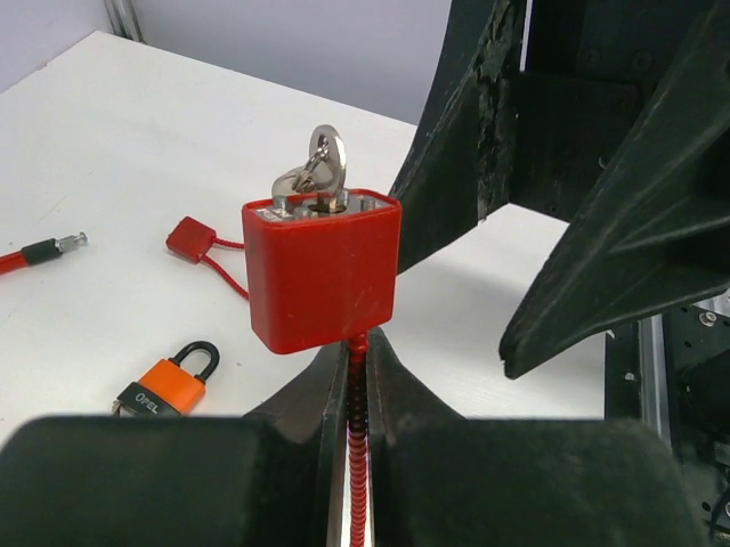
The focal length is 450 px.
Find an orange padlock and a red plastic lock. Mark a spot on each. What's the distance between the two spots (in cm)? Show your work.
Orange padlock: pixel (168, 392), depth ≈ 31.3 cm
Red plastic lock: pixel (323, 272), depth ≈ 9.1 cm
Gap across the image ≈ 15.6 cm
Depth gap = 31.3 - 9.1 = 22.2 cm
Total distance = √(gap across the image² + depth gap²) = √(15.6² + 22.2²) = 27.1 cm
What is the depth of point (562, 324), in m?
0.102
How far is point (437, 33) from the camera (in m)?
0.519
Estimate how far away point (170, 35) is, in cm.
63.1
